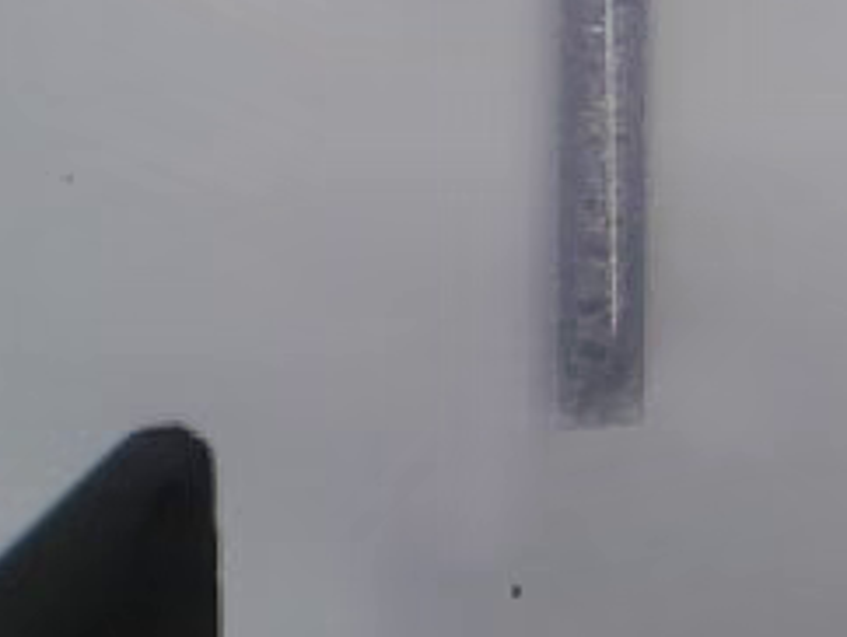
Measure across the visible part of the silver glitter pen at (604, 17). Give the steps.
Actual span: about 1.3 cm
Edge pixels: (560, 17), (644, 17)
Apparent span = 644 - 560 = 84 px
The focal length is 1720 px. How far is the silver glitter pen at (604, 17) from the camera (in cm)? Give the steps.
Depth = focal length * actual span / apparent span = 1720 * 1.3 / 84 = 26.6 cm
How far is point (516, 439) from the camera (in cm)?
28.4
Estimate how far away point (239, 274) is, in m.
0.28
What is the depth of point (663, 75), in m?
0.28
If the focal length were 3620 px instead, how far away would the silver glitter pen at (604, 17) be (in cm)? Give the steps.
Depth = focal length * actual span / apparent span = 3620 * 1.3 / 84 = 56.0 cm
